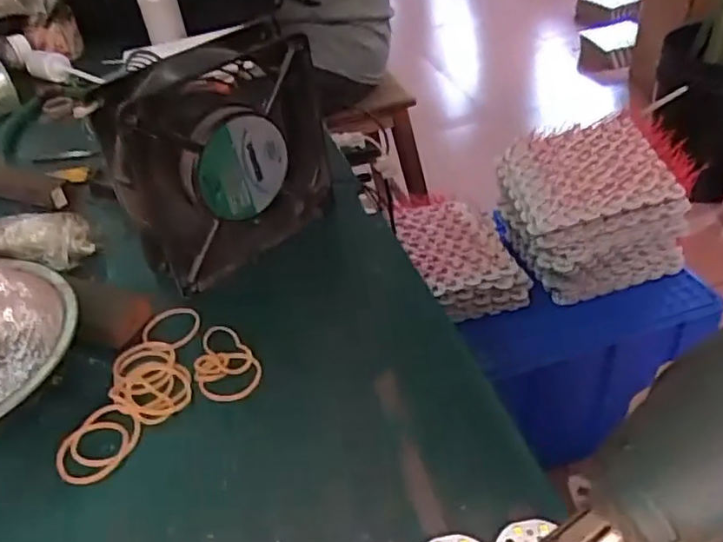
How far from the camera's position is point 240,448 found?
292 millimetres

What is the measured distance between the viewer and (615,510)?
139 mm

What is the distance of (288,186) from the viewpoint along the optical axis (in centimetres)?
39.9

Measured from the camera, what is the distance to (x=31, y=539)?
0.867 feet

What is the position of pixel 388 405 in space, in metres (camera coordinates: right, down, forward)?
(0.012, 0.062, 0.301)

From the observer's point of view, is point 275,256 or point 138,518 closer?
point 138,518

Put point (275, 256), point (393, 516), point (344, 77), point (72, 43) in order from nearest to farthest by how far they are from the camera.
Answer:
point (393, 516), point (275, 256), point (72, 43), point (344, 77)

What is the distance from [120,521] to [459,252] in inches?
32.81

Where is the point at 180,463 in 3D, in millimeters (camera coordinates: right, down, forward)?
(-81, 86, 288)

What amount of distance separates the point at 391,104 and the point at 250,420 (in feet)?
3.28

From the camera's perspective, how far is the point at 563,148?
107.5cm

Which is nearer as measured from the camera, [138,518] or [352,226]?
[138,518]

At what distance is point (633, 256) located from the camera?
3.380 ft

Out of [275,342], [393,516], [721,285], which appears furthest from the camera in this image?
[721,285]

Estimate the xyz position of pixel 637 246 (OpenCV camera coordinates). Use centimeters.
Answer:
(43.2, -3.9, 101.9)

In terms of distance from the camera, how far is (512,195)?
3.475 ft

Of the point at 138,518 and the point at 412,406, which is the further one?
the point at 412,406

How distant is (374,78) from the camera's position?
122.0 cm

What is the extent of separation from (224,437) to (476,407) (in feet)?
0.38

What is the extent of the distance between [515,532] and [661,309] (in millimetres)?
868

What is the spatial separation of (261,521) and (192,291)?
157mm

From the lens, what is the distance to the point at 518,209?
1027 mm

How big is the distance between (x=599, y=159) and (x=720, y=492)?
3.224 ft
